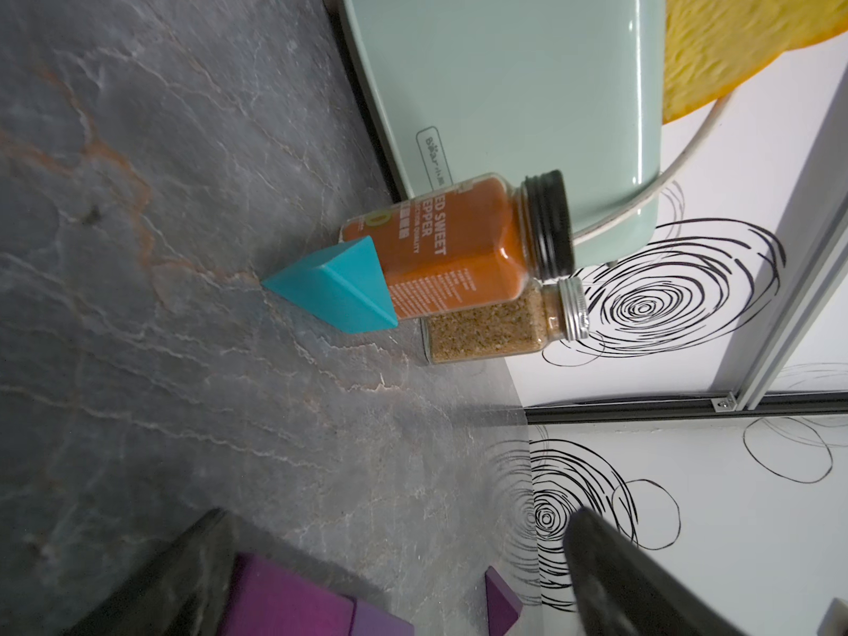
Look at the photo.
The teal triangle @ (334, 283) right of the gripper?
Nope

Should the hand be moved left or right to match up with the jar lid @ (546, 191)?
Right

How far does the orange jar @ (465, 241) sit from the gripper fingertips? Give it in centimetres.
10 centimetres

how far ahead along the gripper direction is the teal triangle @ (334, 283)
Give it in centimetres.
6 centimetres

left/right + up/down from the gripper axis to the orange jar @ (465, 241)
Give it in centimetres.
3 centimetres right / 5 centimetres up

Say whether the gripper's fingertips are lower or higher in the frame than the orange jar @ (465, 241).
Lower

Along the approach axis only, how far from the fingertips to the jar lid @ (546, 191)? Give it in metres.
0.08 metres

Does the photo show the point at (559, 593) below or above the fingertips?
Below

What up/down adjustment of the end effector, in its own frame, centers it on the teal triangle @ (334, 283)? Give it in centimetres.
4 centimetres up

